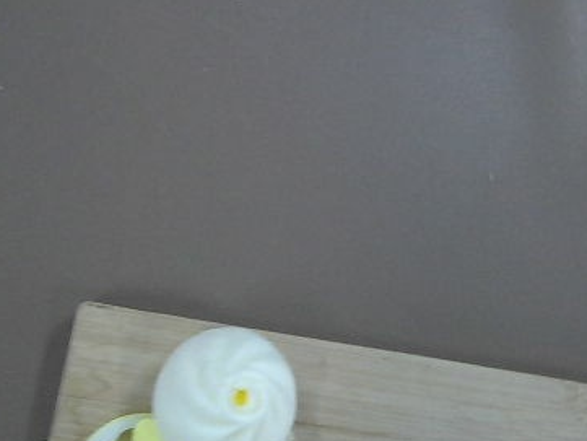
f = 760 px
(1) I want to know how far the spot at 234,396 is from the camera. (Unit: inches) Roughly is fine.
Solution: The spot at 234,396 sits about 11 inches away.
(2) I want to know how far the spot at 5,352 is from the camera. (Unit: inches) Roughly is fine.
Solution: The spot at 5,352 sits about 13 inches away.
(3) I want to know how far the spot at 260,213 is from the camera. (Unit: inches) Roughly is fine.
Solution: The spot at 260,213 sits about 15 inches away.
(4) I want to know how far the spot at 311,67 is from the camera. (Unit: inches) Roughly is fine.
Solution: The spot at 311,67 sits about 16 inches away.
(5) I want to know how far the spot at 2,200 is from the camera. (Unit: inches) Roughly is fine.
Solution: The spot at 2,200 sits about 13 inches away.
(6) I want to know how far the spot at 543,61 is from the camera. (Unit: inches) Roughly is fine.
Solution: The spot at 543,61 sits about 17 inches away.
